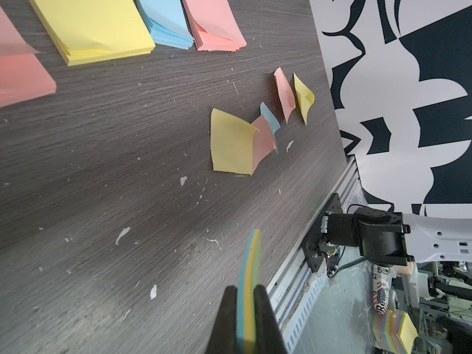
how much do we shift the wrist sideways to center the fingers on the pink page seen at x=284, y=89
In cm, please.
Right: 8.0 cm.
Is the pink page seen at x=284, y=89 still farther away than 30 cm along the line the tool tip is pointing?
Yep.
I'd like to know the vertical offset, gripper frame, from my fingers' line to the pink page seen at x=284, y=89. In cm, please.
Up: 5.4 cm.
